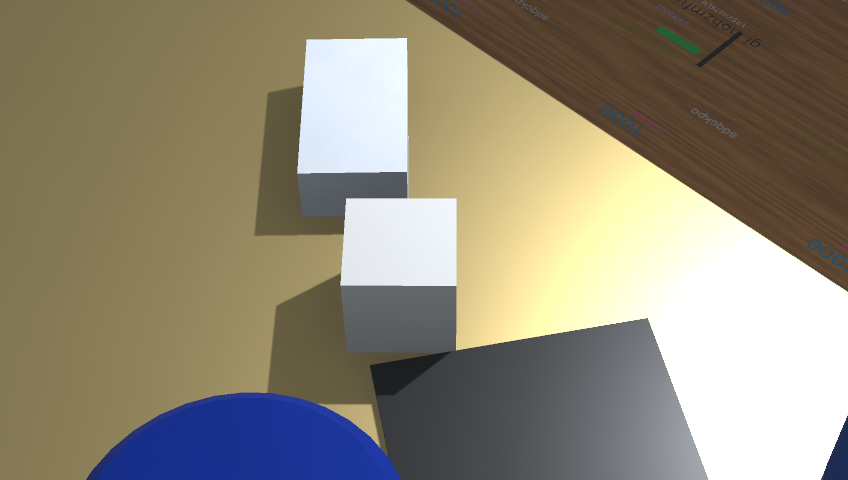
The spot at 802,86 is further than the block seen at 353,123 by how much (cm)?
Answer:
The spot at 802,86 is farther by 97.7 cm.
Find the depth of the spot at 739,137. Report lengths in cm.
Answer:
The depth is 140.6 cm.
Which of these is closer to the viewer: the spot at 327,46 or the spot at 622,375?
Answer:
The spot at 622,375, I think.
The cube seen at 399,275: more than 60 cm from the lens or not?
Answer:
no
